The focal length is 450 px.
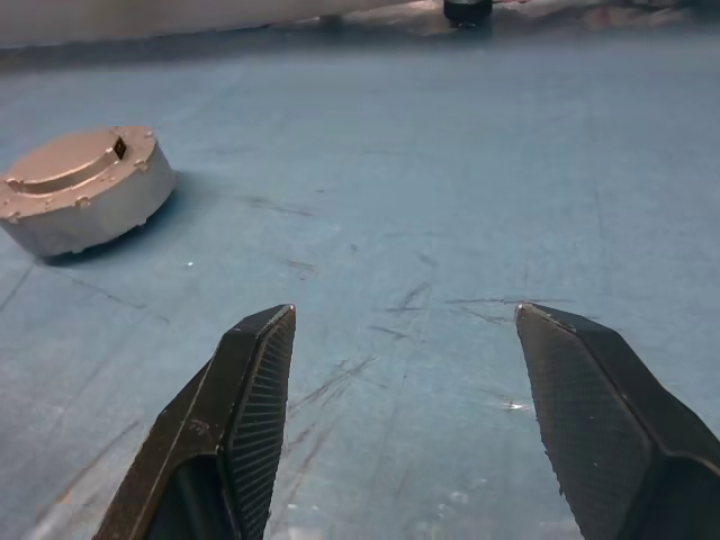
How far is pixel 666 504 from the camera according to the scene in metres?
0.060

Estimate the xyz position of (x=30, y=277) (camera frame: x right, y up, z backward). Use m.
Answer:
(-0.181, -0.004, -0.242)

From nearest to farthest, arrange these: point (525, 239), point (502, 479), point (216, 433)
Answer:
point (216, 433) < point (502, 479) < point (525, 239)

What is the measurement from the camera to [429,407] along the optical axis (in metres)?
0.153

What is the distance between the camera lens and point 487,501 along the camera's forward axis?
129 millimetres

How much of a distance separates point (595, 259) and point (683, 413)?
144 mm

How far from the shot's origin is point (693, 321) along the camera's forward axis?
16.4 centimetres

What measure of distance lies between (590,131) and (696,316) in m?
0.149

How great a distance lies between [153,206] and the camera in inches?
9.89

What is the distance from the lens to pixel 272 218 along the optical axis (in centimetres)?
25.1

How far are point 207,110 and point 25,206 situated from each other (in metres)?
0.204

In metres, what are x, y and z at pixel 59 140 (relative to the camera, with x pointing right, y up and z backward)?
(-0.178, 0.078, -0.260)

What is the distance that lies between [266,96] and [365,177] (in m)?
0.180

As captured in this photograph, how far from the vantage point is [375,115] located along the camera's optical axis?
33.1 cm

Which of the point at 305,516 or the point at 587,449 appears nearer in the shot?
the point at 587,449

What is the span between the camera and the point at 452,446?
14.2 cm

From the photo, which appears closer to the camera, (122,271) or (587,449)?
(587,449)

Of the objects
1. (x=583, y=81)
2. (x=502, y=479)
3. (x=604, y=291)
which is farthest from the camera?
(x=583, y=81)

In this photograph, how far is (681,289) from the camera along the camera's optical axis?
0.174 m

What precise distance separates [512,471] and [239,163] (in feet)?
0.832

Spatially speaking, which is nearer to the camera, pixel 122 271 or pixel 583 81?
pixel 122 271

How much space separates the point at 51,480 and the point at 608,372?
180 mm

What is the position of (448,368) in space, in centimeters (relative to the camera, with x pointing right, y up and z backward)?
(3.4, -3.6, -16.3)
